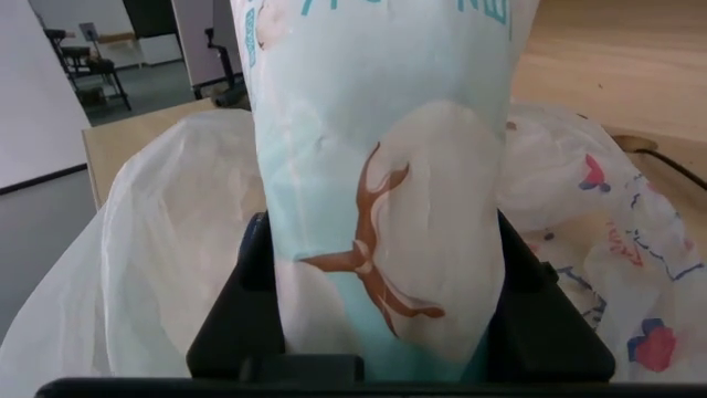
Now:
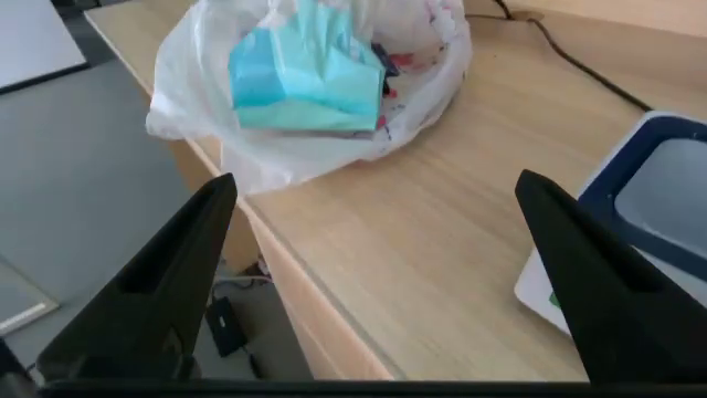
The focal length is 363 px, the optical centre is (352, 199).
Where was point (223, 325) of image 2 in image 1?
out of view
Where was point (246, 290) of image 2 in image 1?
out of view
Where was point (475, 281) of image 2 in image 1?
out of view
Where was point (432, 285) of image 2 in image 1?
out of view
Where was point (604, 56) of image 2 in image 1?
out of view
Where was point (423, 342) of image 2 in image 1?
out of view
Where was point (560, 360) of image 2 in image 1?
out of view
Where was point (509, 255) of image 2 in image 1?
out of view
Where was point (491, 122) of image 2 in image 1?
out of view
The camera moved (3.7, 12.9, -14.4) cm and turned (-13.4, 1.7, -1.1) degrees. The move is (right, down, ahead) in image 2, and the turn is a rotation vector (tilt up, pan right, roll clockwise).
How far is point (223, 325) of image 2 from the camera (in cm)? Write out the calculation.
In image 1: out of view, so can't triangulate
Depth ≈ 120.6 cm
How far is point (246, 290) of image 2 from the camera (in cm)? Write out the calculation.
In image 1: out of view, so can't triangulate
Depth ≈ 134.1 cm
